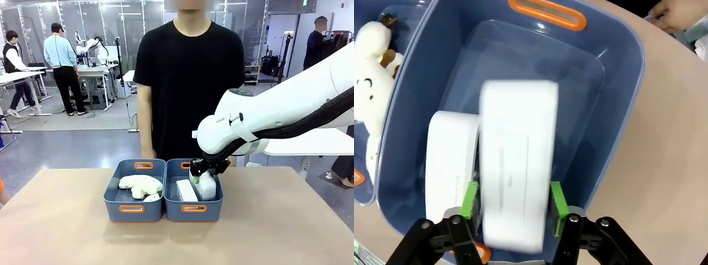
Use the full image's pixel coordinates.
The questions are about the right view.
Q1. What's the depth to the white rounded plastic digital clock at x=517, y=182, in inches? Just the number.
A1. 6.1

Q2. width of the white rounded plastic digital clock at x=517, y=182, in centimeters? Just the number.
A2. 5.8

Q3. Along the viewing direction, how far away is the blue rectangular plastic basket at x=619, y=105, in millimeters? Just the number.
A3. 155

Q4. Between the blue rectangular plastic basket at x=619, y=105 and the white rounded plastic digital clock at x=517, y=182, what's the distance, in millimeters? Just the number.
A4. 106

